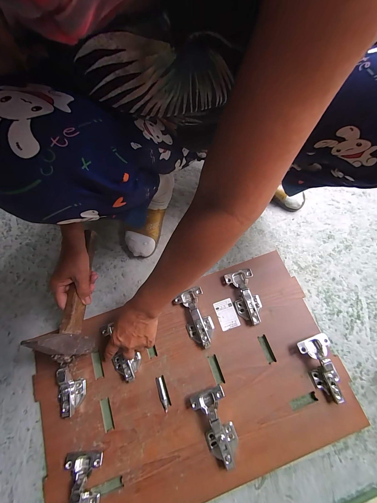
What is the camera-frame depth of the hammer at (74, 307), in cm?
41.2
